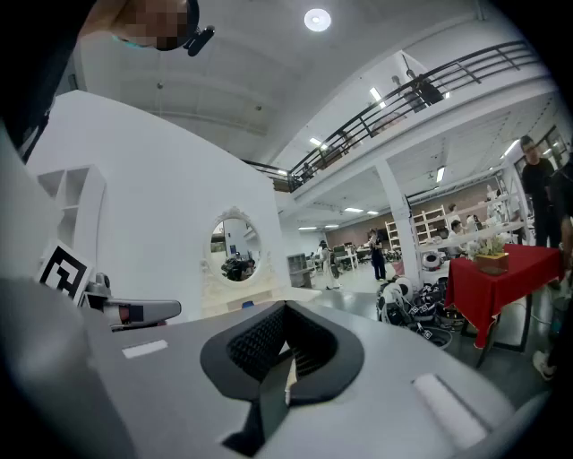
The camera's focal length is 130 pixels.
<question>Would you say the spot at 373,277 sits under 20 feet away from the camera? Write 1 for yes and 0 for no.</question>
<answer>1</answer>
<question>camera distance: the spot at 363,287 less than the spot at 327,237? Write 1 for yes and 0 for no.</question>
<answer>1</answer>
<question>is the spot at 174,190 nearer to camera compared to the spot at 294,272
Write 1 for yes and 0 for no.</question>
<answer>1</answer>
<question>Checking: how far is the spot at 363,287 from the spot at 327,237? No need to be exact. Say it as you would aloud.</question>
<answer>ten feet</answer>
